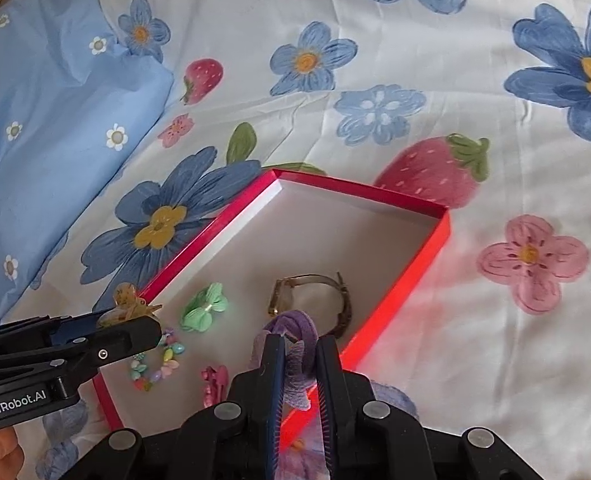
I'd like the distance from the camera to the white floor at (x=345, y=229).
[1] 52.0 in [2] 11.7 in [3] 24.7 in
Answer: [2]
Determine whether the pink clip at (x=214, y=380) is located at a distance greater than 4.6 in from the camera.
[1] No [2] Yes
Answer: [2]
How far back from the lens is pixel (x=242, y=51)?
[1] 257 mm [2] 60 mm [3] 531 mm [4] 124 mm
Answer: [3]
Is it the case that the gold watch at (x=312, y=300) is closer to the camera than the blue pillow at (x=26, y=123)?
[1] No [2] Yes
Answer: [2]
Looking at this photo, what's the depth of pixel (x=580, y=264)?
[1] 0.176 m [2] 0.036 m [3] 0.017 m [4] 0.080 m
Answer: [1]
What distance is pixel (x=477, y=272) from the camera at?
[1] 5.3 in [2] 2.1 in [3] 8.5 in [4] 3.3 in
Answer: [3]
